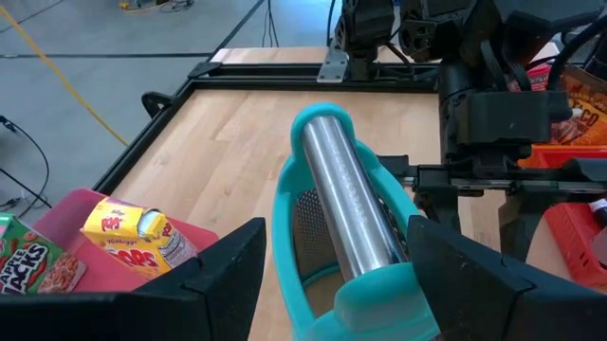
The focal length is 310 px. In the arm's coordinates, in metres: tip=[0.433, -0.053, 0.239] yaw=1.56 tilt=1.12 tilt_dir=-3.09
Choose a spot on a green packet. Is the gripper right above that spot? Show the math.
Green packet: pixel (41, 270)
Spot straight below the gripper: (336, 242)
Gap right in the picture ≈ -0.336 m
Gap up in the picture ≈ 0.096 m (measured in the arm's xy plane; from this camera angle, the point appears below the landing spot)
Picture right, in the arm's axes = (cos(yaw), sin(yaw)) = (cos(1.56), sin(1.56)) = (0.011, 1.000)
Picture up, in the arm's axes = (-sin(yaw), cos(yaw)) = (-1.000, 0.011)
Move = gap right × picture right + gap up × picture up = -0.336 × (0.011, 1.000) + 0.096 × (-1.000, 0.011) = (-0.100, -0.335) m
Goal = tip + move = (0.433, -0.053) + (-0.100, -0.335) = (0.333, -0.388) m
Length of the move = √((-0.100)² + (-0.335)²) = 0.350 m
Lined up (within 0.02 m)? 0.350 ≥ 0.02, so no
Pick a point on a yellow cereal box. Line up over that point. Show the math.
Yellow cereal box: pixel (131, 231)
Spot straight below the gripper: (336, 242)
Gap right in the picture ≈ -0.185 m
Gap up in the picture ≈ 0.091 m
Picture right, in the arm's axes = (cos(yaw), sin(yaw)) = (cos(1.56), sin(1.56)) = (0.011, 1.000)
Picture up, in the arm's axes = (-sin(yaw), cos(yaw)) = (-1.000, 0.011)
Move = gap right × picture right + gap up × picture up = -0.185 × (0.011, 1.000) + 0.091 × (-1.000, 0.011) = (-0.093, -0.184) m
Goal = tip + move = (0.433, -0.053) + (-0.093, -0.184) = (0.340, -0.237) m
Length of the move = √((-0.093)² + (-0.184)²) = 0.206 m
Already lined up (within 0.02 m)? 0.206 ≥ 0.02, so no
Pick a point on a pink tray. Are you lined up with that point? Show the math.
Pink tray: pixel (108, 276)
Spot straight below the gripper: (336, 242)
Gap right in the picture ≈ -0.297 m
Gap up in the picture ≈ 0.114 m (measured in the arm's xy plane; from this camera angle, the point appears below the landing spot)
Picture right, in the arm's axes = (cos(yaw), sin(yaw)) = (cos(1.56), sin(1.56)) = (0.011, 1.000)
Picture up, in the arm's axes = (-sin(yaw), cos(yaw)) = (-1.000, 0.011)
Move = gap right × picture right + gap up × picture up = -0.297 × (0.011, 1.000) + 0.114 × (-1.000, 0.011) = (-0.117, -0.296) m
Goal = tip + move = (0.433, -0.053) + (-0.117, -0.296) = (0.316, -0.349) m
Length of the move = √((-0.117)² + (-0.296)²) = 0.318 m
Lined up (within 0.02 m)? 0.318 ≥ 0.02, so no
